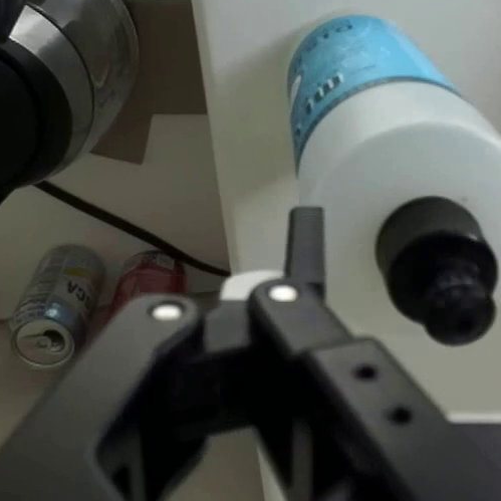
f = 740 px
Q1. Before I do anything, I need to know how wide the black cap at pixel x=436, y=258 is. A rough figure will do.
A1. around 0.03 m

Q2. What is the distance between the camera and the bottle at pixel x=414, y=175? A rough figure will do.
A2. around 0.19 m

